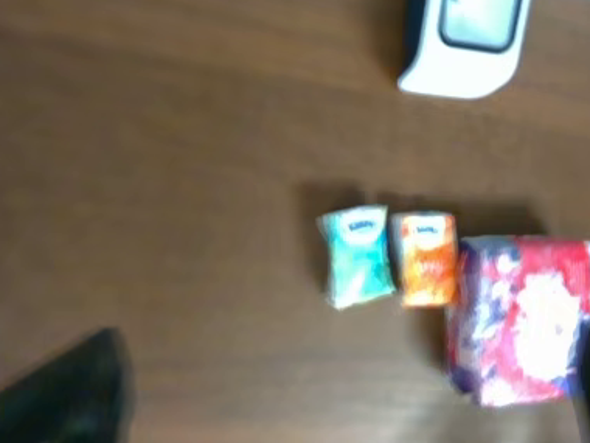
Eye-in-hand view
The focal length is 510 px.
The pale green packet located at column 354, row 227 has a depth from the camera of 396 mm.
The pale green packet located at column 354, row 227 has a width of 45 mm.
The longest side of the pale green packet located at column 354, row 227 is approximately 75 mm.
